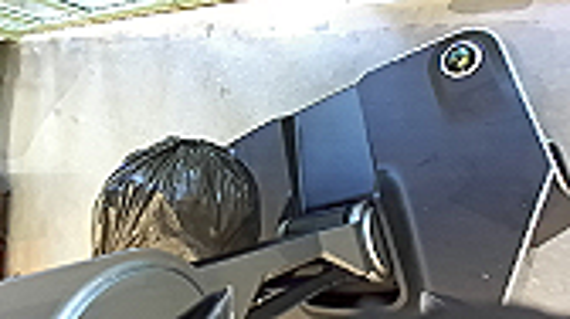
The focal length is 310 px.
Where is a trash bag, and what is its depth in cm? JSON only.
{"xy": [178, 205], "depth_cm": 40.2}
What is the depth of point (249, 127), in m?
1.082
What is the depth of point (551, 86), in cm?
58.9
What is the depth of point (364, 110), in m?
0.541
